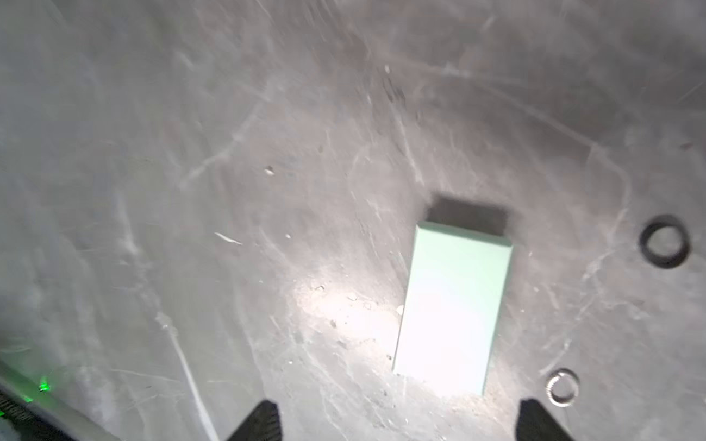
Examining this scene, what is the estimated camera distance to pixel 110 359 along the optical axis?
28.9cm

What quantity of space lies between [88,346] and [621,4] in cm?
40.2

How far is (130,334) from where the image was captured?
28.2 cm

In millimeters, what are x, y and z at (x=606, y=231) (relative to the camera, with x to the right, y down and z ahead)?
(143, 6, 192)

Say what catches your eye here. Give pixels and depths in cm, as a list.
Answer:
- mint-green box (455,307): 19.1 cm

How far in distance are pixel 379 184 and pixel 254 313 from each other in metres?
0.119

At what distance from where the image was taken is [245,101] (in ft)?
0.782

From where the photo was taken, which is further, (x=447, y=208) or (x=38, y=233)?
(x=38, y=233)

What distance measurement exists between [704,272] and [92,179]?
1.267ft

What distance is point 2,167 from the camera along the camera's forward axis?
291 mm

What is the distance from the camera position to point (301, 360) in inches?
9.86

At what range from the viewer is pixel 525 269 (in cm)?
20.6

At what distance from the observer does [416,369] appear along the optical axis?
0.202 metres

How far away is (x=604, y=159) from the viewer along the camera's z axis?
18.9 cm

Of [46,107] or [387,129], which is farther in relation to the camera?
[46,107]

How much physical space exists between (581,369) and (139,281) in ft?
0.966

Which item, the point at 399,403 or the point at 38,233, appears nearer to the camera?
the point at 399,403

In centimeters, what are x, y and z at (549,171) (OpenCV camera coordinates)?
(11.1, -2.6, 19.7)
